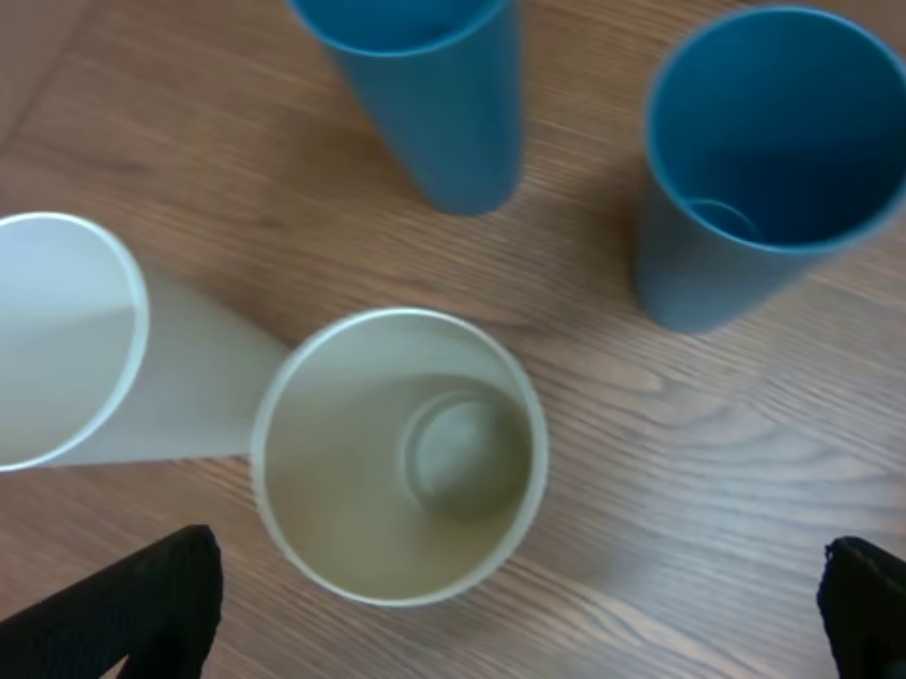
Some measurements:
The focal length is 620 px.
Horizontal move in the image needed to bring the beige cup at 446,444 to the blue cup at 786,114: right.
The beige cup at 446,444 is the target; the vertical direction the blue cup at 786,114 needs to travel in the image is down.
